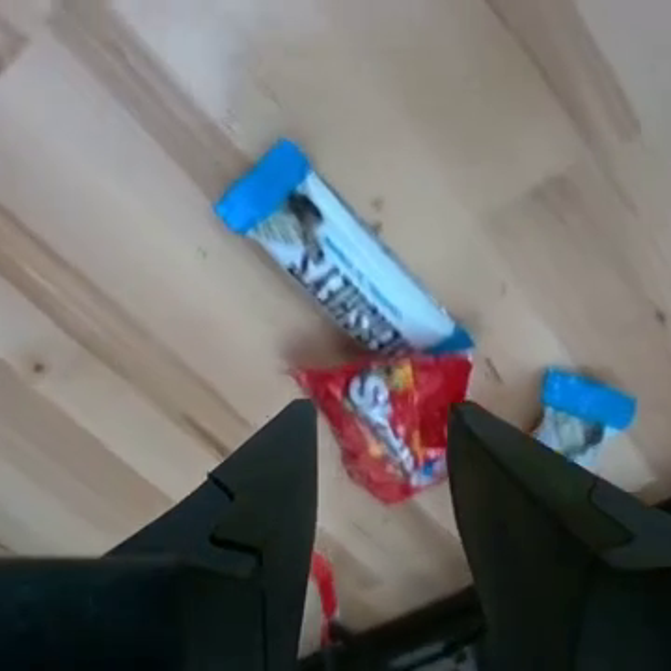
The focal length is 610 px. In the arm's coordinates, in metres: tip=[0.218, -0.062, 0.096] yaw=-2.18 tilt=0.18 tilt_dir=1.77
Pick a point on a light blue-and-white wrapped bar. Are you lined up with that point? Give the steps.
Light blue-and-white wrapped bar: at (342, 271)
Going straight down, the gripper lands at: (412, 239)
Offset right in the image ≈ -0.021 m
Offset up in the image ≈ -0.008 m
Image right, in the arm's axes = (cos(yaw), sin(yaw)) = (cos(-2.18), sin(-2.18)) = (-0.572, -0.820)
Image up, in the arm's axes = (-sin(yaw), cos(yaw)) = (0.820, -0.572)
Move = offset right × image right + offset up × image up = -0.021 × (-0.572, -0.820) + (-0.008) × (0.820, -0.572) = (0.005, 0.022) m
Goal = tip + move = (0.218, -0.062) + (0.005, 0.022) = (0.223, -0.040) m
Length of the move = √(0.005² + 0.022²) = 0.023 m
Lined up (within 0.02 m)? 0.023 ≥ 0.02, so no
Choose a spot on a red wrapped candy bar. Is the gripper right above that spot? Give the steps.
Red wrapped candy bar: at (388, 427)
Going straight down, the gripper lands at: (412, 239)
Offset right in the image ≈ -0.004 m
Offset up in the image ≈ -0.063 m
Image right, in the arm's axes = (cos(yaw), sin(yaw)) = (cos(-2.18), sin(-2.18)) = (-0.572, -0.820)
Image up, in the arm's axes = (-sin(yaw), cos(yaw)) = (0.820, -0.572)
Move = offset right × image right + offset up × image up = -0.004 × (-0.572, -0.820) + (-0.063) × (0.820, -0.572) = (-0.049, 0.039) m
Goal = tip + move = (0.218, -0.062) + (-0.049, 0.039) = (0.169, -0.023) m
Length of the move = √((-0.049)² + 0.039²) = 0.063 m
Lined up (within 0.02 m)? 0.063 ≥ 0.02, so no
